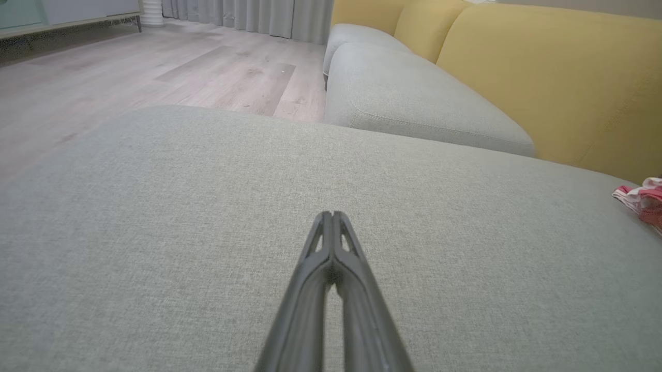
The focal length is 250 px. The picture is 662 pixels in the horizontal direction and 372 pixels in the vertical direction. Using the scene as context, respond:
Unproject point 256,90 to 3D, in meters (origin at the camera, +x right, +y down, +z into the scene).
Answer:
(-0.457, -0.654, 1.530)

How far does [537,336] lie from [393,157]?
24.0 centimetres

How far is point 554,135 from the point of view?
675mm

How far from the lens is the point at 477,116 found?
2.223 feet

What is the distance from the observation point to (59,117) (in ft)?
3.130

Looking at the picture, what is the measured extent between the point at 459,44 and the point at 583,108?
2.786 feet

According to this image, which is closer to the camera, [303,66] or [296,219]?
[296,219]

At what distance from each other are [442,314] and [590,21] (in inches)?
37.95

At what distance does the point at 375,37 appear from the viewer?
5.920 feet

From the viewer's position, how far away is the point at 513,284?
0.209 m

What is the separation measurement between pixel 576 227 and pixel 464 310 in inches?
8.67

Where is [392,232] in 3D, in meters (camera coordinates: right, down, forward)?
(0.056, 0.032, 0.232)

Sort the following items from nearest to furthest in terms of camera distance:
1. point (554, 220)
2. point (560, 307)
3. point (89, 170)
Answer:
point (560, 307), point (89, 170), point (554, 220)

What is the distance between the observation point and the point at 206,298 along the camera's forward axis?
0.539 feet

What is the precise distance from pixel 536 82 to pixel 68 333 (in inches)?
43.07

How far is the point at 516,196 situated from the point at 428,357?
0.839 feet

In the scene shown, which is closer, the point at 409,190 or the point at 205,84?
the point at 409,190

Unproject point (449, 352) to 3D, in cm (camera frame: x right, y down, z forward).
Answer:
(7.8, 10.3, 16.4)

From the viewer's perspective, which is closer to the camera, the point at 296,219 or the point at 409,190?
the point at 296,219

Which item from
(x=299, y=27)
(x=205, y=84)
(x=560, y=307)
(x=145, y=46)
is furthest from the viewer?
(x=299, y=27)

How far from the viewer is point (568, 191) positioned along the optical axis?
0.358 metres

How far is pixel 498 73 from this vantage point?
3.054 feet

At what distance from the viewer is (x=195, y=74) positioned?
1.564 metres
